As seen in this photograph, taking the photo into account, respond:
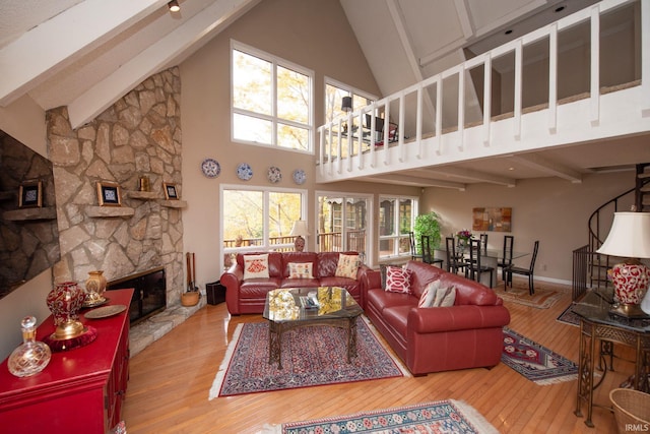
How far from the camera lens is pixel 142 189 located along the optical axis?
11.5 ft

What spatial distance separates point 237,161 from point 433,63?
498cm

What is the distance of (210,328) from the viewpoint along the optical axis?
3.54 metres

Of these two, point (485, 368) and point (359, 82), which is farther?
point (359, 82)

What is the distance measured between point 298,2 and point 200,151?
4117 millimetres

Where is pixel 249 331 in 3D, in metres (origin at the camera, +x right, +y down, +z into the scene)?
(-0.98, 1.49, 3.41)

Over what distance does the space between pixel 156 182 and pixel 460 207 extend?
7.31 m

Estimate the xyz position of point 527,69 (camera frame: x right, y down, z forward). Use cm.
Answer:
(475, -345, 617)

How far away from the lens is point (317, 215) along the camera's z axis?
6254mm

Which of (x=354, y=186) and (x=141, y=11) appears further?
(x=354, y=186)

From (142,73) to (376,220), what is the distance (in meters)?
5.87

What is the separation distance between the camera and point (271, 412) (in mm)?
2076

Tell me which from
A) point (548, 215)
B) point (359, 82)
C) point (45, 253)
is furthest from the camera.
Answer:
point (359, 82)

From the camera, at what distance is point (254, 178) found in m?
5.28

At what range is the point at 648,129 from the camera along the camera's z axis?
2102 millimetres

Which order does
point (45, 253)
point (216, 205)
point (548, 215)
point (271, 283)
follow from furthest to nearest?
point (548, 215)
point (216, 205)
point (271, 283)
point (45, 253)

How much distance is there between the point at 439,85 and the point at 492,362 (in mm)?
3255

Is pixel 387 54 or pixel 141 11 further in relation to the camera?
pixel 387 54

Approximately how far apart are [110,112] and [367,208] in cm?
568

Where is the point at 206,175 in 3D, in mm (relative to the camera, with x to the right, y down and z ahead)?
(-2106, -741, 4684)

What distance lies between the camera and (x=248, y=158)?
520cm

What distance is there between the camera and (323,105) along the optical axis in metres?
6.31

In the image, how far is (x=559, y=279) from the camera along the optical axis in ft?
19.1
